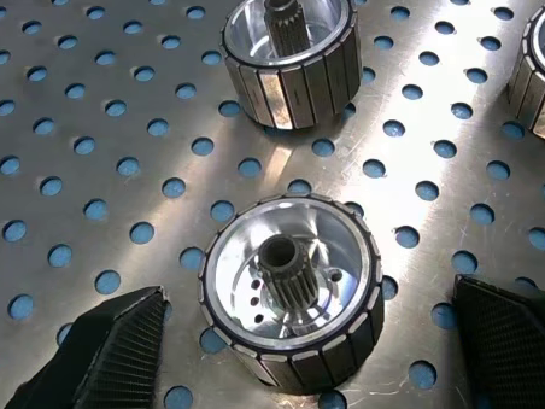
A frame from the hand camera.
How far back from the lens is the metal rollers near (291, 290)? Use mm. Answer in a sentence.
The camera is separated from the metal rollers near (291, 290) by 86 mm.

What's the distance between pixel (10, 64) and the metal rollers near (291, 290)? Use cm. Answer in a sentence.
From pixel (10, 64) to the metal rollers near (291, 290) it is 13 cm.

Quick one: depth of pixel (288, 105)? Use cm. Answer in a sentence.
Seen from the camera, pixel (288, 105) lies at a depth of 13 cm.

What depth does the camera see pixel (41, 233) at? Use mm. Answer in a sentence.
In camera coordinates, pixel (41, 233) has a depth of 125 mm.

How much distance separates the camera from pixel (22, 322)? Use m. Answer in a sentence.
Pixel (22, 322) appears at a camera distance of 0.11 m.

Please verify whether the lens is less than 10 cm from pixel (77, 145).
no

